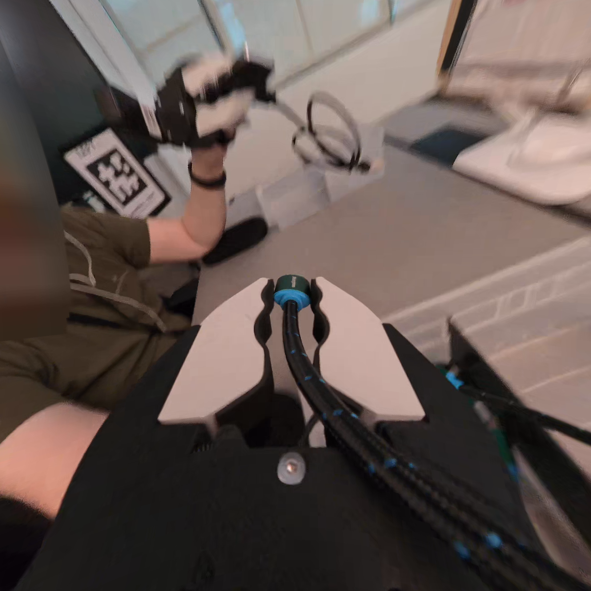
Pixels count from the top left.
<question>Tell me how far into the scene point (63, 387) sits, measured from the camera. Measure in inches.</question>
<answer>Approximately 13.1 inches</answer>
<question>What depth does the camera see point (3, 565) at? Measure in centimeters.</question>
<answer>Approximately 30.8 centimeters</answer>
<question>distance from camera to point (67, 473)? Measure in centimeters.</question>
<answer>Approximately 23.1 centimeters</answer>
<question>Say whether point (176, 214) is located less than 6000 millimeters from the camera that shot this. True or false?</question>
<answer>True</answer>
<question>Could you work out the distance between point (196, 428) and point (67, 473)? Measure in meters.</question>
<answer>Approximately 0.285 meters</answer>
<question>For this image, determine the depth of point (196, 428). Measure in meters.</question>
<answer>Approximately 0.062 meters</answer>
